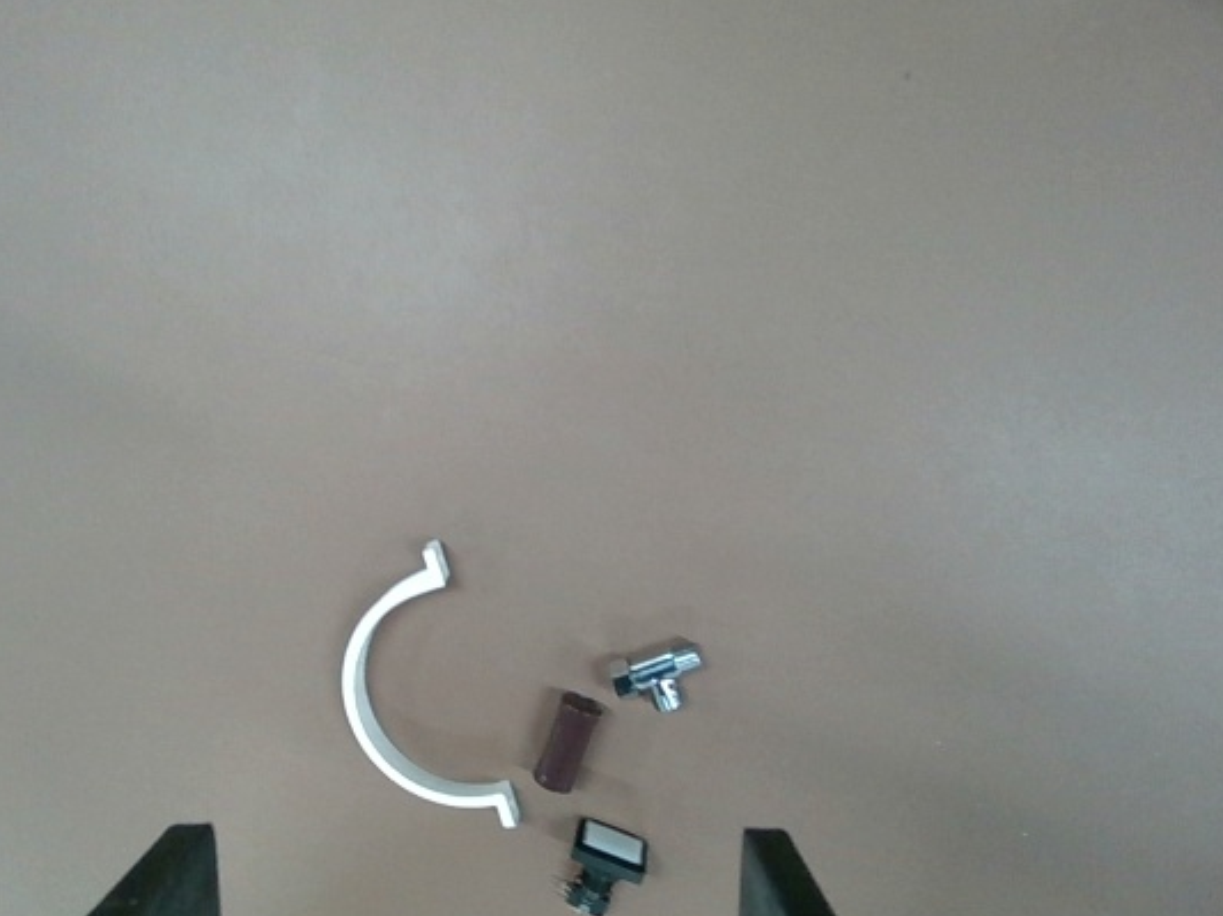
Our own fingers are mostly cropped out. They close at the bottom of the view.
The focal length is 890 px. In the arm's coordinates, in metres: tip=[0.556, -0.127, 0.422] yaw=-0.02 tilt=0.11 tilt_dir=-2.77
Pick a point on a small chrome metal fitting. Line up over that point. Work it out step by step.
Small chrome metal fitting: pixel (659, 671)
Going straight down, the gripper lands at: (589, 551)
Error right in the picture: about 0.046 m
Error up in the picture: about -0.077 m
Picture right, in the arm's axes = (cos(yaw), sin(yaw)) = (cos(-0.02), sin(-0.02)) = (1.000, -0.020)
Picture up, in the arm's axes = (-sin(yaw), cos(yaw)) = (0.020, 1.000)
Move = error right * picture right + error up * picture up = 0.046 * (1.000, -0.020) + (-0.077) * (0.020, 1.000) = (0.044, -0.078) m
New position = tip + move = (0.556, -0.127) + (0.044, -0.078) = (0.600, -0.205) m
Length of the move = sqrt(0.044^2 + (-0.078)^2) = 0.090 m
Lined up to begin with (within 0.02 m)? 0.090 >= 0.02, so no
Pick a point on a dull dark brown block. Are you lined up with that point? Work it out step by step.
Dull dark brown block: pixel (567, 744)
Going straight down, the gripper lands at: (589, 551)
Error right in the picture: about -0.013 m
Error up in the picture: about -0.125 m
Picture right, in the arm's axes = (cos(yaw), sin(yaw)) = (cos(-0.02), sin(-0.02)) = (1.000, -0.020)
Picture up, in the arm's axes = (-sin(yaw), cos(yaw)) = (0.020, 1.000)
Move = error right * picture right + error up * picture up = -0.013 * (1.000, -0.020) + (-0.125) * (0.020, 1.000) = (-0.015, -0.125) m
New position = tip + move = (0.556, -0.127) + (-0.015, -0.125) = (0.541, -0.252) m
Length of the move = sqrt((-0.015)^2 + (-0.125)^2) = 0.126 m
Lined up (within 0.02 m)? 0.126 >= 0.02, so no
